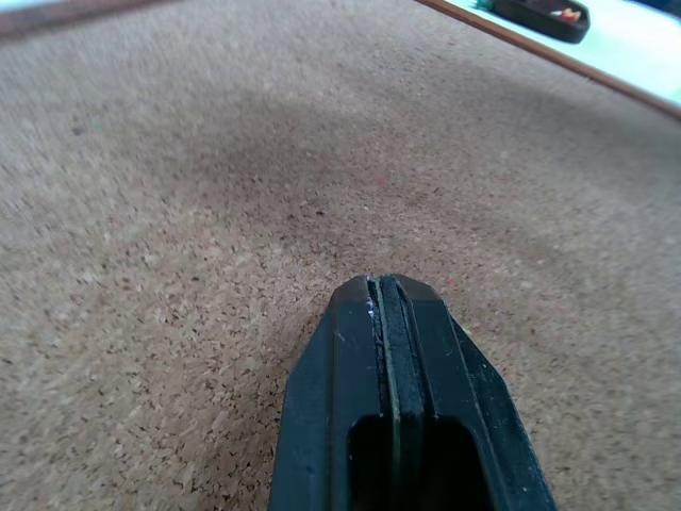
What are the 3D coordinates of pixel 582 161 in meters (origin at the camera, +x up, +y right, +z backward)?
(0.044, 0.112, -0.189)

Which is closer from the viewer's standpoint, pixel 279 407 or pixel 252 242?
pixel 279 407

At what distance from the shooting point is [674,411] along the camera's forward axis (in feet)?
0.359

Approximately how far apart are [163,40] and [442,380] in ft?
0.587

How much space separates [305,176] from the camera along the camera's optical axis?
0.454 feet

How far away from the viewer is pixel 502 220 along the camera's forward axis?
147mm

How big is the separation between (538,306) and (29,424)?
127 mm

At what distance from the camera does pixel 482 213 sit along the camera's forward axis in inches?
5.78

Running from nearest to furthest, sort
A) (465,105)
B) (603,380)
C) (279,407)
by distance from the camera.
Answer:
1. (279,407)
2. (603,380)
3. (465,105)

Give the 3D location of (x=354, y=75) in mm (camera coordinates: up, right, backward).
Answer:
(84, 8, -192)

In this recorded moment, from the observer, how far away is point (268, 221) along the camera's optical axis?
0.122m

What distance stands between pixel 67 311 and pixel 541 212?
0.501 ft

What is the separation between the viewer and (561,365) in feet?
0.366

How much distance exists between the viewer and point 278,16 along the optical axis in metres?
0.215

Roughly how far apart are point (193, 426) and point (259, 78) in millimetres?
139

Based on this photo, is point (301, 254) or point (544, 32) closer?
point (301, 254)

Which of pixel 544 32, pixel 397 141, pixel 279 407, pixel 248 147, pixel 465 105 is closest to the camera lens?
pixel 279 407

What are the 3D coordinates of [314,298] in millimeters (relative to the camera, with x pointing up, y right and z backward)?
(-11, -6, -109)

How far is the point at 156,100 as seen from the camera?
14.6 cm

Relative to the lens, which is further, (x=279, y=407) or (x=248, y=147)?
(x=248, y=147)

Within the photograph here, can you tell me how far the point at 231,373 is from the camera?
0.091 meters

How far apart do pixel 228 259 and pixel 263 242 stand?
0.45 inches

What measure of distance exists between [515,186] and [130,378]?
0.146 m
